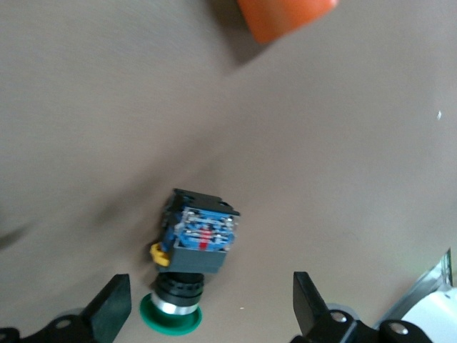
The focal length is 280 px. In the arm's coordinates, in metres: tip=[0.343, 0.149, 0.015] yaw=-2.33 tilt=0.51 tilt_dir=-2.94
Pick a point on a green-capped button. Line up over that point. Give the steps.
Green-capped button: pixel (193, 257)
Spot straight below the gripper: (210, 274)
Gap right in the image ≈ -0.011 m
Gap up in the image ≈ 0.021 m
Image right, in the arm's axes = (cos(yaw), sin(yaw)) = (cos(-2.33), sin(-2.33)) = (-0.688, -0.725)
Image up, in the arm's axes = (-sin(yaw), cos(yaw)) = (0.725, -0.688)
Move = gap right × image right + gap up × image up = -0.011 × (-0.688, -0.725) + 0.021 × (0.725, -0.688) = (0.023, -0.006) m
New position = tip + move = (0.343, 0.149) + (0.023, -0.006) = (0.366, 0.143) m
Length of the move = √(0.023² + (-0.006)²) = 0.024 m
Lined up to begin with (within 0.02 m)? 0.024 ≥ 0.02, so no
